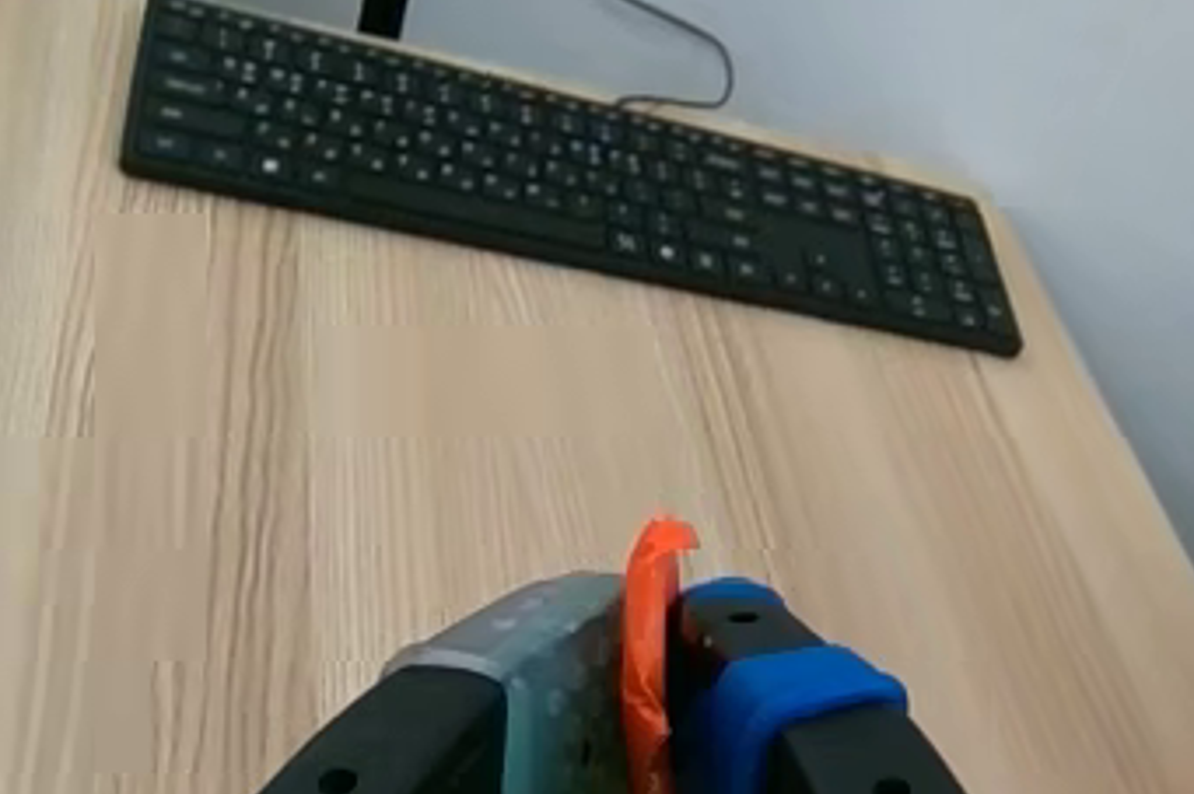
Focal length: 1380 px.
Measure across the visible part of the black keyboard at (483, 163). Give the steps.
Actual size ≈ 40.9 cm
Edges: (133, 80), (1002, 286)
Size in pixels = √((1002 − 133)² + (286 − 80)²) = 893 px
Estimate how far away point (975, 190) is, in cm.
79.7
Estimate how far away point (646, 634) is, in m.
0.12
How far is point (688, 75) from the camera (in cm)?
84.4
